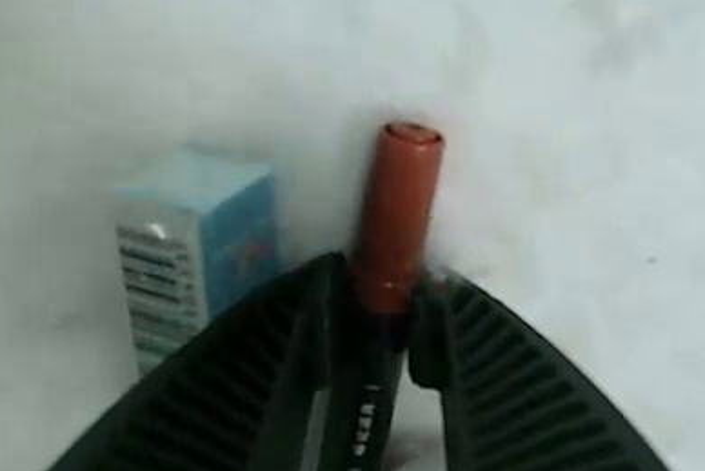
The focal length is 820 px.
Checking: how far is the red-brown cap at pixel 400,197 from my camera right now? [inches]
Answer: 5.3 inches
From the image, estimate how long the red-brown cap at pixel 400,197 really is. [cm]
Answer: 3.2 centimeters
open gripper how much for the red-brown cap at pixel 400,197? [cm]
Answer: 1.1 centimeters
